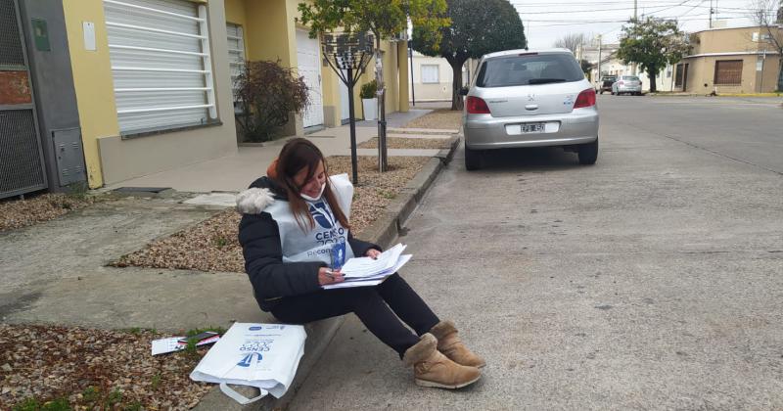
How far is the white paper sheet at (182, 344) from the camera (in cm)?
319.9
